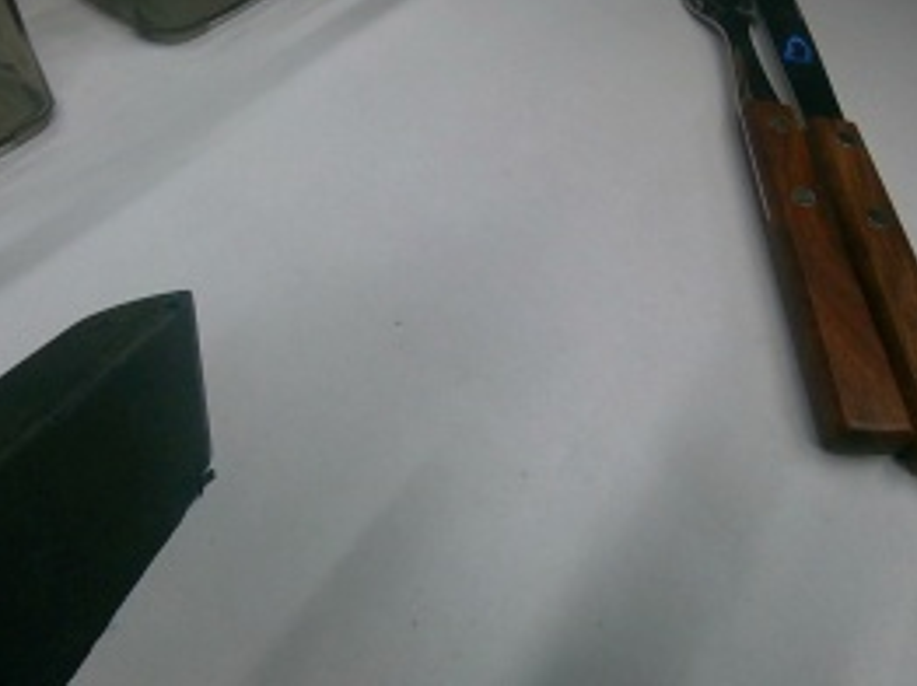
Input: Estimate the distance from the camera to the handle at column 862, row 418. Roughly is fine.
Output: 14 cm
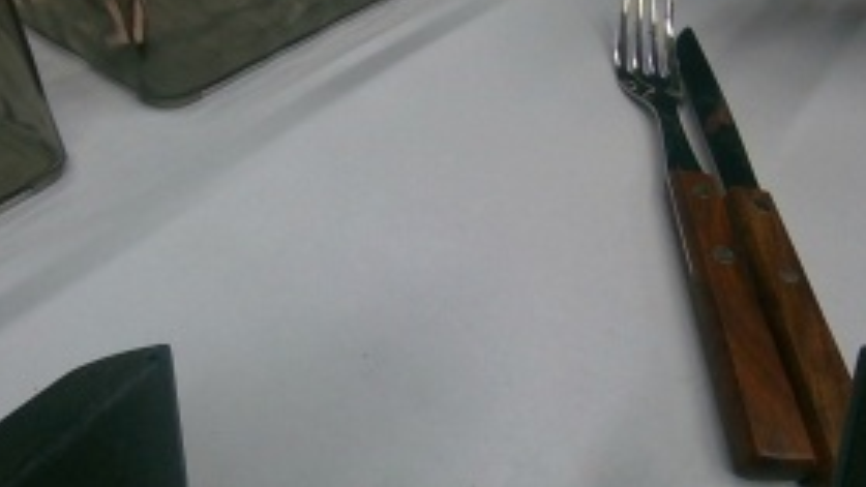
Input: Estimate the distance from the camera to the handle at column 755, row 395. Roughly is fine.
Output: 15 cm
